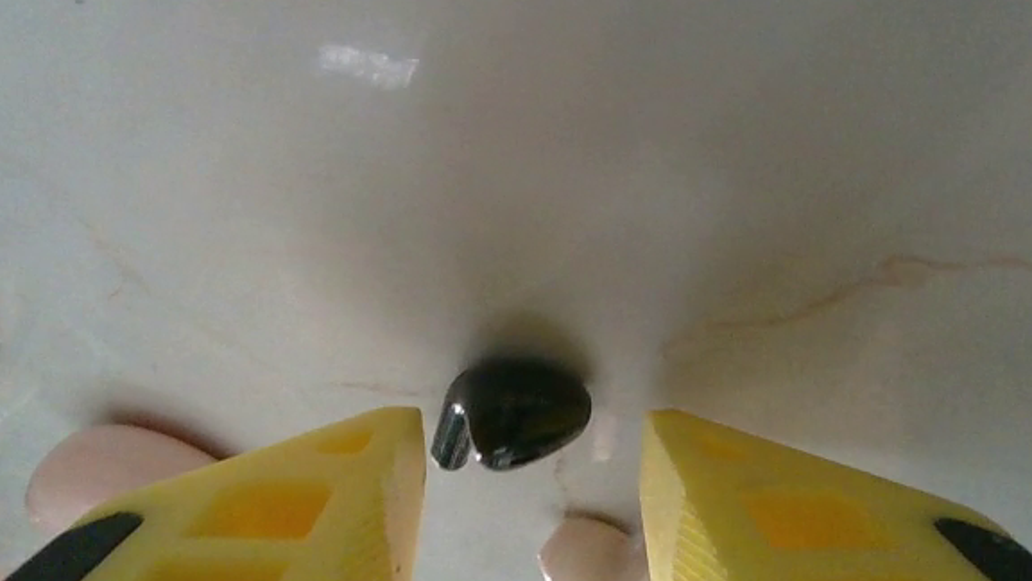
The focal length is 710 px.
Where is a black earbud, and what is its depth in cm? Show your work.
Location: (511, 413)
Opposite edges: (511, 355), (511, 468)
Apparent size = 468 − 355 = 113 px
Physical size ≈ 1.5 cm
Depth = focal length × physical size / apparent size = 710 × 1.5 / 113 = 9.4 cm
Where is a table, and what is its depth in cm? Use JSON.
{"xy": [670, 29], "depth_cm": 6.1}
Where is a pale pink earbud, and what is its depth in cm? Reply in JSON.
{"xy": [597, 562], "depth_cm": 11.3}
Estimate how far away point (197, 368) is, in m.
0.123
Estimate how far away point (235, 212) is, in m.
0.092
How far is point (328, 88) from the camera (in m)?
0.075
